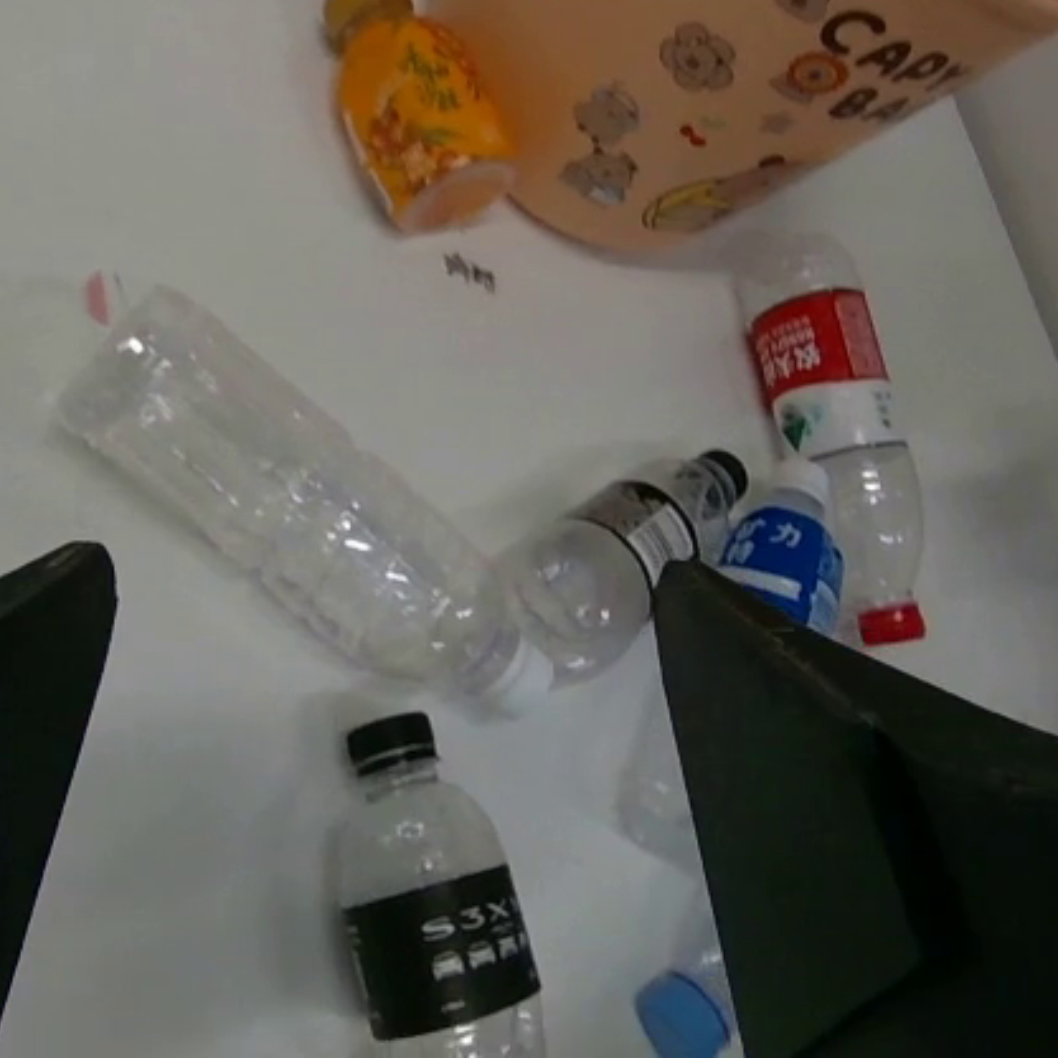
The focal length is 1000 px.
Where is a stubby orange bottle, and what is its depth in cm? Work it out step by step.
Location: (427, 133)
Opposite edges: (345, 128), (472, 64)
Size in pixels = √((472 − 345)² + (128 − 64)²) = 142 px
Actual size ≈ 6.2 cm
Distance = focal length × actual size / size in pixels = 1000 × 6.2 / 142 = 43.7 cm
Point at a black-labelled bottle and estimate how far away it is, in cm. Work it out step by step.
Location: (437, 937)
Opposite edges: (344, 915), (507, 877)
Size in pixels = √((507 − 344)² + (915 − 877)²) = 167 px
Actual size ≈ 5.6 cm
Distance = focal length × actual size / size in pixels = 1000 × 5.6 / 167 = 33.5 cm
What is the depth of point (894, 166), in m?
0.73
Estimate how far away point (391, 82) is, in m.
0.43
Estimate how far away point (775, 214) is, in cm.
63.2
